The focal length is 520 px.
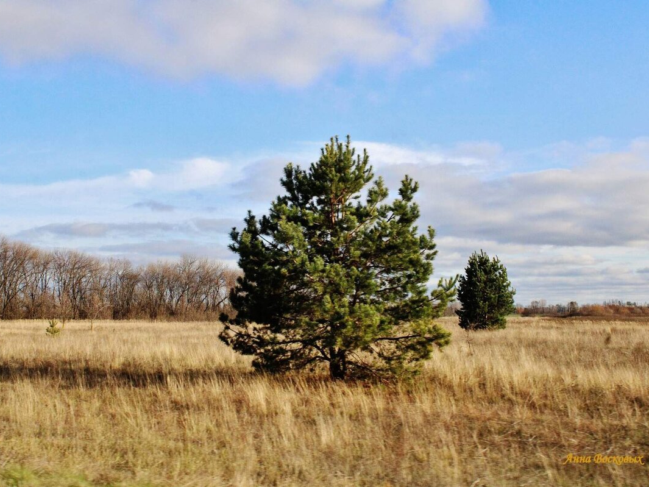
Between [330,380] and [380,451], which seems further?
[330,380]

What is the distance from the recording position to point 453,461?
6.65 m

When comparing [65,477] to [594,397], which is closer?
[65,477]

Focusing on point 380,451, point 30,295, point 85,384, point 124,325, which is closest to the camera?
point 380,451

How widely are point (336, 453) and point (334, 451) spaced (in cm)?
9

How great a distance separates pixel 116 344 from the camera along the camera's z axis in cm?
2040

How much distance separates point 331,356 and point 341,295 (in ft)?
5.44

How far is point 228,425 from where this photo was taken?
831 centimetres

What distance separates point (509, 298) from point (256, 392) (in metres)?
23.0

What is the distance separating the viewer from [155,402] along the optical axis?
33.1 ft

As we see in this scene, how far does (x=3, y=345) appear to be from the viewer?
20.6m

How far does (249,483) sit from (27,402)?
620 cm

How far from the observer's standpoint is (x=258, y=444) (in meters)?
7.40

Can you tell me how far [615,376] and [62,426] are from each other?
10369 millimetres

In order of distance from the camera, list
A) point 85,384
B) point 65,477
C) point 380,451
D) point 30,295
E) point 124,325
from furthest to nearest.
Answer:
1. point 30,295
2. point 124,325
3. point 85,384
4. point 380,451
5. point 65,477

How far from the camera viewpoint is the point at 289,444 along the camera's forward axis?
7.29 meters

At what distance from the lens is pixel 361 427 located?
319 inches

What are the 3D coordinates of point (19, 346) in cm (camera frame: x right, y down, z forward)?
(-1179, 399, 1992)

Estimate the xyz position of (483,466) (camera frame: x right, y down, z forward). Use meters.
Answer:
(1.99, 2.79, 6.61)

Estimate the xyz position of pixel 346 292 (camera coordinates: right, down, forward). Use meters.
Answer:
(0.42, 0.95, 10.14)

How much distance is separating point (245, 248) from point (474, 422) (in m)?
5.26

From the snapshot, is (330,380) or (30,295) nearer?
(330,380)

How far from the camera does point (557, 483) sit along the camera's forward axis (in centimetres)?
611
